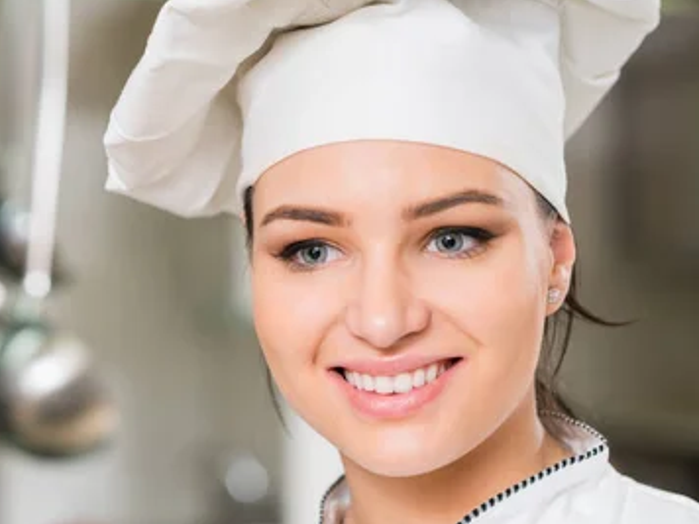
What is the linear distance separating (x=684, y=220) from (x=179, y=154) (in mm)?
3902

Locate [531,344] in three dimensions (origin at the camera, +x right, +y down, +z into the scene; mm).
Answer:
(113, 51, 1108)

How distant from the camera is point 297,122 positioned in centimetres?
114

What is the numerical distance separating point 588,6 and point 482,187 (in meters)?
0.16

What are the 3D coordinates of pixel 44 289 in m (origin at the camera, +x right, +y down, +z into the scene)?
(-0.32, 0.03, 1.86)

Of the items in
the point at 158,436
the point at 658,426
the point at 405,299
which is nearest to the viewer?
the point at 405,299

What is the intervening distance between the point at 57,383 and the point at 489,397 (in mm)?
858

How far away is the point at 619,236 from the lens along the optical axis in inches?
210

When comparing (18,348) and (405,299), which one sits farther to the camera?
(18,348)

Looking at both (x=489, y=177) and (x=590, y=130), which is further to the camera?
(x=590, y=130)

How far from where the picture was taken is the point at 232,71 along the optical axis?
46.7 inches

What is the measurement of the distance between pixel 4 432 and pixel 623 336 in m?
3.72

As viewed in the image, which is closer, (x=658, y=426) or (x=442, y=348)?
(x=442, y=348)

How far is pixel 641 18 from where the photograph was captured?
1172mm

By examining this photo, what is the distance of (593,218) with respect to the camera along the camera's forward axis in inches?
209

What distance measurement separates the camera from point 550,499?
1.18 metres

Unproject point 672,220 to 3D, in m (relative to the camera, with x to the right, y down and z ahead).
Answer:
(0.91, -0.12, 5.06)

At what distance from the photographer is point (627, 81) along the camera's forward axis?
5170 mm

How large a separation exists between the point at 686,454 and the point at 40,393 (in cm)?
320

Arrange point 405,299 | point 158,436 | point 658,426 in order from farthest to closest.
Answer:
1. point 658,426
2. point 158,436
3. point 405,299

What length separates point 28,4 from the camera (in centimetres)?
208

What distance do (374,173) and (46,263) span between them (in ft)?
2.79

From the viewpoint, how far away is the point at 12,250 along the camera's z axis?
2.02 m
